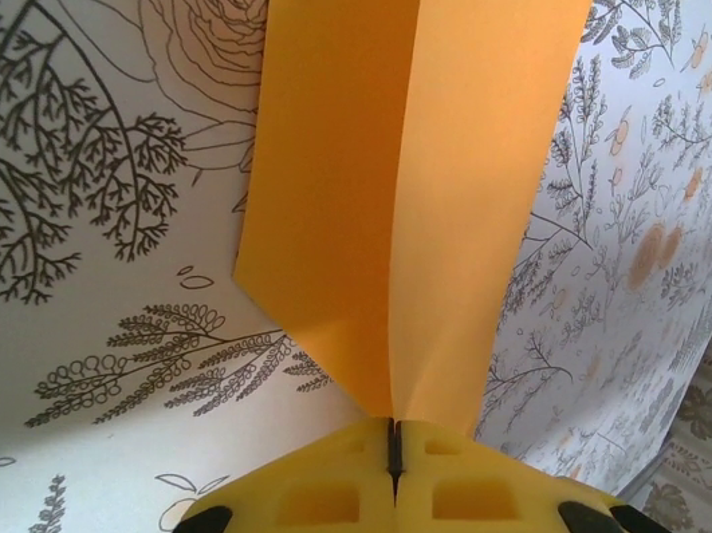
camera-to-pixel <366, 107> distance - 8 cm
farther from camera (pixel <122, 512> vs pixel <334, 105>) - pixel <122, 512>
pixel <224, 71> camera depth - 8 cm
